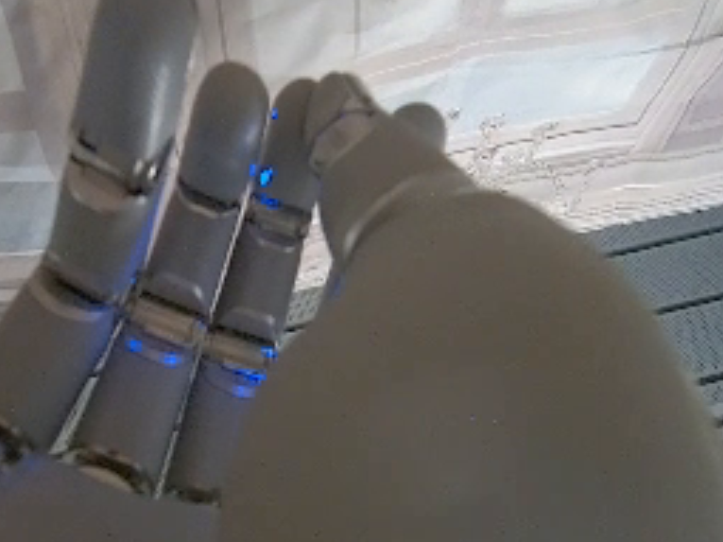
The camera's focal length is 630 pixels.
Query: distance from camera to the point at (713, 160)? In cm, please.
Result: approximately 79.0 cm
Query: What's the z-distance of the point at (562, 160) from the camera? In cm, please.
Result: approximately 72.8 cm
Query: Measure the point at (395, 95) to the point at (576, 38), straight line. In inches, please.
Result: approximately 6.0 in
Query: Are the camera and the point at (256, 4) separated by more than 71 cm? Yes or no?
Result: no
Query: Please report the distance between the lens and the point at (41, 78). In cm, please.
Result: approximately 48.8 cm
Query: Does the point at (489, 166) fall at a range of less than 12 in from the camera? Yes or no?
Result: no
